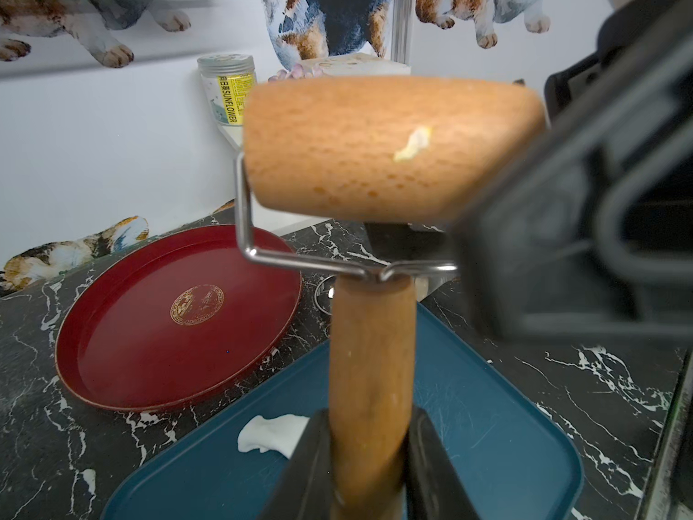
viewer distance to the barrel-shaped drum at (387, 145):
2.4 inches
direct distance the point at (93, 141)–the barrel-shaped drum at (387, 145):
23.4 inches
the point at (205, 266) camera range:
20.5 inches
point-to-point distance the straight handle at (371, 362)–the point at (249, 356):
14.0 inches
depth margin the point at (178, 334) over the straight handle at (371, 362):
13.8 inches
distance from camera to the point at (285, 49):
23.7 inches
the point at (93, 141) depth value:
19.3 inches
the point at (44, 94) or the point at (325, 493) in front:
The point at (325, 493)
